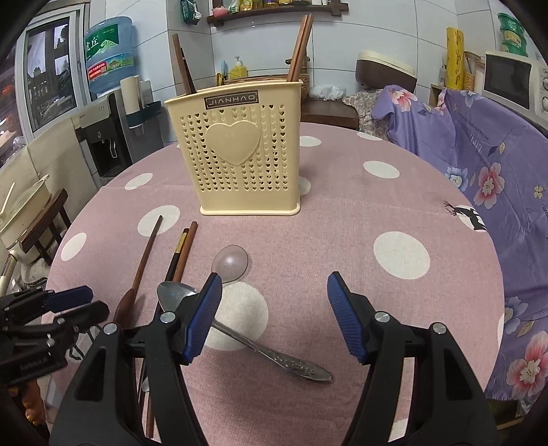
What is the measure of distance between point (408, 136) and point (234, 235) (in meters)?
0.681

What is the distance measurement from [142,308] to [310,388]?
0.559 feet

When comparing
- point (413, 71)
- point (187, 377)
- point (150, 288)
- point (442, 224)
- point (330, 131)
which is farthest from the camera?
point (413, 71)

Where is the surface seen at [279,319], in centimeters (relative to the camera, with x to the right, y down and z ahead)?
(0.4, 8.1, 16.1)

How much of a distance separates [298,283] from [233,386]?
0.109 metres

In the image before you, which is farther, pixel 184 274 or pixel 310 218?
pixel 310 218

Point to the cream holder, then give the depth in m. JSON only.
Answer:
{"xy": [240, 148], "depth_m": 0.206}

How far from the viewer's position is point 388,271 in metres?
0.186

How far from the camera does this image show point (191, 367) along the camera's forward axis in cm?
12.8

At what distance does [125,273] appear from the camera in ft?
0.659

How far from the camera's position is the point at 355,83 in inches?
36.23

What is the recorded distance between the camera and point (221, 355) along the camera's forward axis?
0.138 metres

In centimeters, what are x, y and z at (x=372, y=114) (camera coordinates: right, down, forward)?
(34.2, -37.3, 60.9)

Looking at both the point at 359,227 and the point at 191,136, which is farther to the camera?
the point at 359,227

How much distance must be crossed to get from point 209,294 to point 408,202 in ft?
0.969

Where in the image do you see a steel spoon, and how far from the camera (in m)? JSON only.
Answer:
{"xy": [274, 353], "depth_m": 0.138}

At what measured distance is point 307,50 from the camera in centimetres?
86.0

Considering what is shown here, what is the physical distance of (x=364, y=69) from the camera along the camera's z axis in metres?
0.717

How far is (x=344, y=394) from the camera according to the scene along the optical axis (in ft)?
0.351
